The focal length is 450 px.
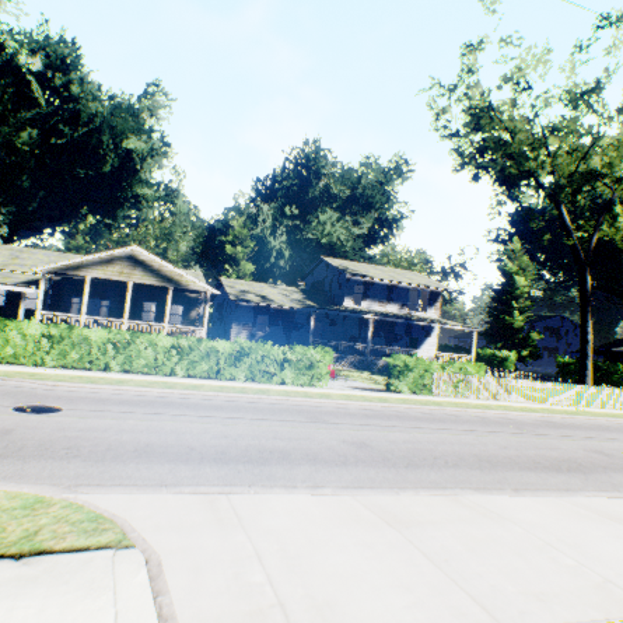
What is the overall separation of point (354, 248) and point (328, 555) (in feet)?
177

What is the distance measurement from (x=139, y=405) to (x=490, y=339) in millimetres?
60734

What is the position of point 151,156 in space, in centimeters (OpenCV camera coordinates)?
(-1987, -1928, 5302)

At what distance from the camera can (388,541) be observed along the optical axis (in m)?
6.03

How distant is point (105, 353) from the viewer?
58.7 feet

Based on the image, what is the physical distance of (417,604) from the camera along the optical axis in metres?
4.79

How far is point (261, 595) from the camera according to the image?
4450 millimetres

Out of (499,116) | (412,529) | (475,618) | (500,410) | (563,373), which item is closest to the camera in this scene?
(475,618)

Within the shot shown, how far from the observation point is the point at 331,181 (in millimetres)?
59723

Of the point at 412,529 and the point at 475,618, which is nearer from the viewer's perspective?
the point at 475,618

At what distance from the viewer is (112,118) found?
5251cm

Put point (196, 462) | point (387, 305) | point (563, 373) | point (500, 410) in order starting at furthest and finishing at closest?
point (563, 373)
point (387, 305)
point (500, 410)
point (196, 462)

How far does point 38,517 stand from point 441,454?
9052 mm

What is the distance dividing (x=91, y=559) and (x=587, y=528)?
7.25m

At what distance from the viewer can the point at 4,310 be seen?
93.7 feet

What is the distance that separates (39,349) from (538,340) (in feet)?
266

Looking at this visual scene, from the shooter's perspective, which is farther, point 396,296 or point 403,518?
point 396,296

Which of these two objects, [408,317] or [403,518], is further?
[408,317]

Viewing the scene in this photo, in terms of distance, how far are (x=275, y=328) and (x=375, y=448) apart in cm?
2792

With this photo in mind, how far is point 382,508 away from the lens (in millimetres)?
7185

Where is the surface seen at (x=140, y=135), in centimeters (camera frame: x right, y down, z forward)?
(-2111, -2173, 5247)

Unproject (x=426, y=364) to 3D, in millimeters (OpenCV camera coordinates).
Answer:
(5575, 2601, 23141)

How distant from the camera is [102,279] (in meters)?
27.6
